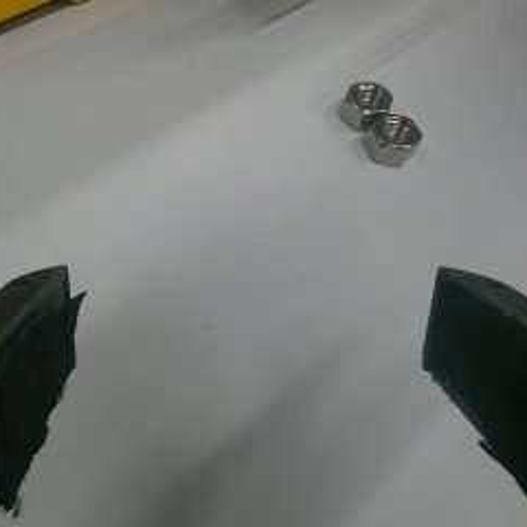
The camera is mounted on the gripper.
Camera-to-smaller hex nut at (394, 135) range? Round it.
22 cm

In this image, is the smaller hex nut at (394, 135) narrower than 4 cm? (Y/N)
Y

